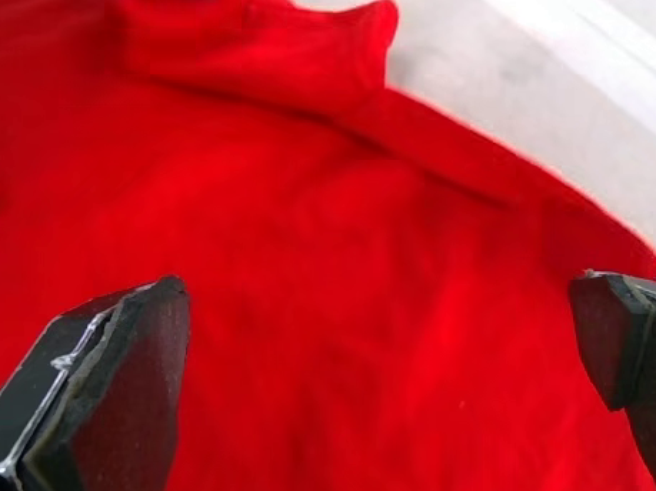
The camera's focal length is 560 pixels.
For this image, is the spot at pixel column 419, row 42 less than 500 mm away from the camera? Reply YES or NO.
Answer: YES
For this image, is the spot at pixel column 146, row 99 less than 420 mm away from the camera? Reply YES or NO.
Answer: YES
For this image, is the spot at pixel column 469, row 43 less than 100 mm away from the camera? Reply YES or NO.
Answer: NO
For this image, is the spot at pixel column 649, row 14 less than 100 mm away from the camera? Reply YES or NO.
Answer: NO
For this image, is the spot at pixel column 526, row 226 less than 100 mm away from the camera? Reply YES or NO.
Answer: NO
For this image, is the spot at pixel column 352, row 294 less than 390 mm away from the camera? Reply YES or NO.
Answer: YES
